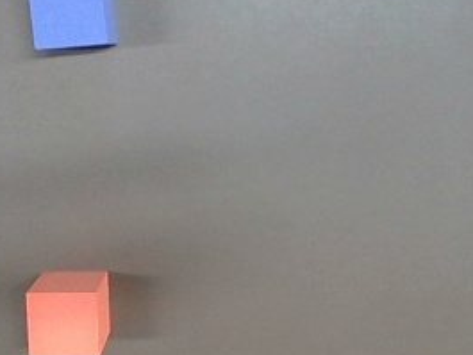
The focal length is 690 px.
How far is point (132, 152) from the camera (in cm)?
63.1
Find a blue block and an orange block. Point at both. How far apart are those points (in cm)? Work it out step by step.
Blue block: at (72, 0), depth ~ 54.9 cm
Orange block: at (68, 300), depth ~ 58.9 cm
Gap across the image ~ 24.7 cm
Depth gap = 58.9 - 54.9 = 4.0 cm
Straight-line distance = sqrt(gap across the image**2 + depth gap**2) = sqrt(24.7**2 + 4.0**2) = 25.0 cm
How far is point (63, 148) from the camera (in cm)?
63.2
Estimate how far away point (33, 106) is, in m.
0.63
